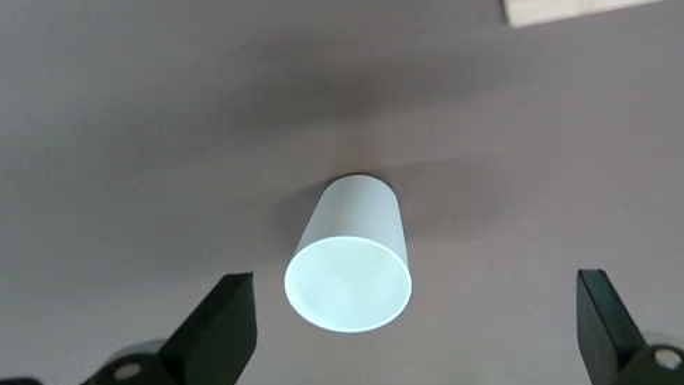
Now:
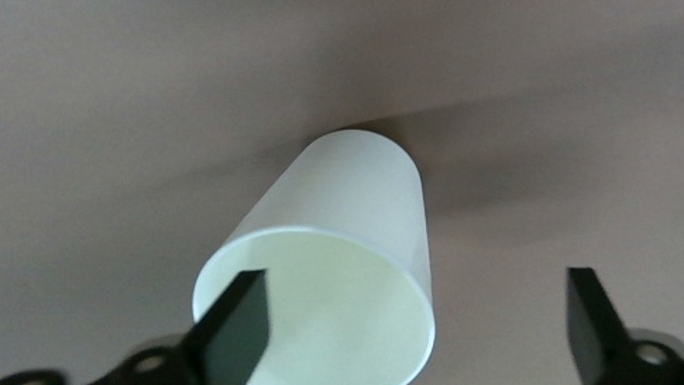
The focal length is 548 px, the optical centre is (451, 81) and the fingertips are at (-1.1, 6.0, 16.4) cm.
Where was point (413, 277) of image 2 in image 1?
[399, 257]
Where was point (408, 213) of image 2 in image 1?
[394, 227]
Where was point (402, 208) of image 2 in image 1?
[390, 219]
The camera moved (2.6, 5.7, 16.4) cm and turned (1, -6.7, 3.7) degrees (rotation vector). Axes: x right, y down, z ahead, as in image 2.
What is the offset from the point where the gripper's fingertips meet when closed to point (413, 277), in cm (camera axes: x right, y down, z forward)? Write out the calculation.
In image 1: (399, 257)
Lens distortion: small
With the camera's turn undone = (399, 257) rotated by (-1, 6.7, -3.7) degrees = (475, 268)
Disparity in x = 475 − 413 = 62 px
Pixels from centre = 475 − 451 = 24 px
Depth = (focal length × move right − pixels from centre × move ahead) / disparity = (548 × 2.6 − 24 × 16.4) / 62 = (1424.8 − 393.6) / 62 = 1031.2 / 62 = 16.6 cm
Right of the camera = (x − centre x) × depth / focal length = (413 − 451) × 16.6 / 548 = -1.2 cm
Down from the camera = (y − centre y) × depth / focal length = (277 − 81) × 16.6 / 548 = 5.9 cm
From the fingertips = (right, down, depth) − fingertips = (-1.2, 5.9, 16.6) − (-1.1, 6.0, 16.4) = (-0.1, -0.1, 0.2) cm
Between the fingers? yes
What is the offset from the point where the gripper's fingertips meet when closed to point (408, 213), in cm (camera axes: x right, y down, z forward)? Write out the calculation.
In image 1: (394, 227)
Lens distortion: small
With the camera's turn undone = (394, 227) rotated by (-1, 6.7, -3.7) degrees = (468, 238)
Disparity in x = 468 − 408 = 60 px
Pixels from centre = 468 − 451 = 17 px
Depth = (focal length × move right − pixels from centre × move ahead) / disparity = (548 × 2.6 − 17 × 16.4) / 60 = (1424.8 − 278.8) / 60 = 1146 / 60 = 19.1 cm
Right of the camera = (x − centre x) × depth / focal length = (408 − 451) × 19.1 / 548 = -1.5 cm
Down from the camera = (y − centre y) × depth / focal length = (213 − 81) × 19.1 / 548 = 4.6 cm
From the fingertips = (right, down, depth) − fingertips = (-1.5, 4.6, 19.1) − (-1.1, 6.0, 16.4) = (-0.4, -1.4, 2.7) cm
Between the fingers? no
